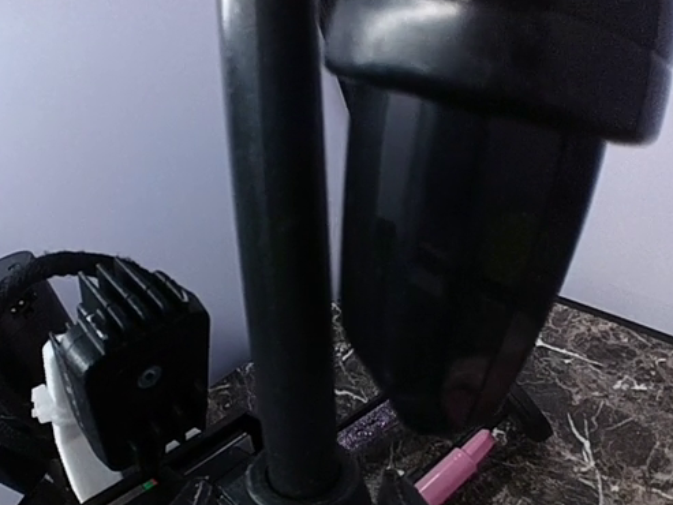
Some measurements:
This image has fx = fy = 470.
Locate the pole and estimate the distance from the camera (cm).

(279, 206), 4.9cm

